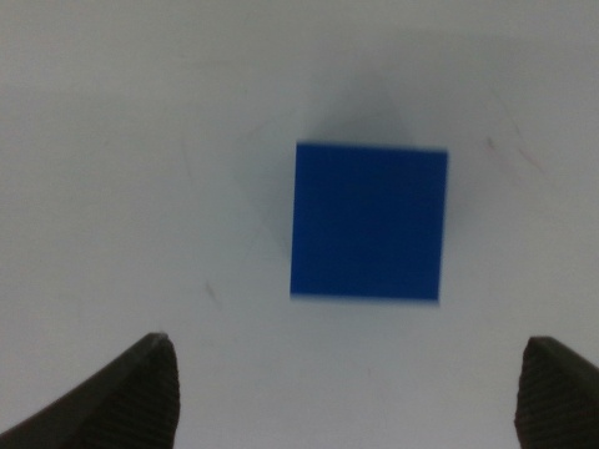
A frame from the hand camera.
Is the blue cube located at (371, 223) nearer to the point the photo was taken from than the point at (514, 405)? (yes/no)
yes
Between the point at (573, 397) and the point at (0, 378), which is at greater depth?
the point at (0, 378)
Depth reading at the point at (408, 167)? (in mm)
around 185 mm
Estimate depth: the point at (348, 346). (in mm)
around 241 mm
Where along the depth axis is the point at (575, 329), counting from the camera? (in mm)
around 241 mm
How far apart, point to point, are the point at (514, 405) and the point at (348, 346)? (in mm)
around 77 mm
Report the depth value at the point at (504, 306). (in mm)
around 241 mm
